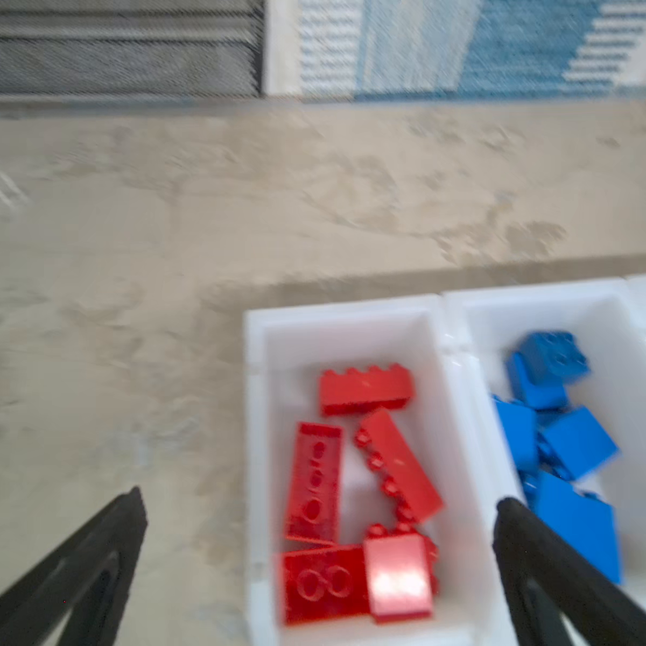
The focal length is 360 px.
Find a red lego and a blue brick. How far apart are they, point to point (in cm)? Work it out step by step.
Red lego: at (356, 391), depth ≈ 24.3 cm
Blue brick: at (575, 445), depth ≈ 23.2 cm
Offset in the image plane ≈ 14.3 cm
Depth offset = 24.3 - 23.2 = 1.1 cm
Total distance = sqrt(offset in the image plane^2 + depth offset^2) = sqrt(14.3^2 + 1.1^2) = 14.3 cm
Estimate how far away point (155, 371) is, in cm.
28.4
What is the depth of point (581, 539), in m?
0.20
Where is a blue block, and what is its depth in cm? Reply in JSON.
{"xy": [554, 359], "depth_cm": 24.8}
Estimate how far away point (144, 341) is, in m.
0.30
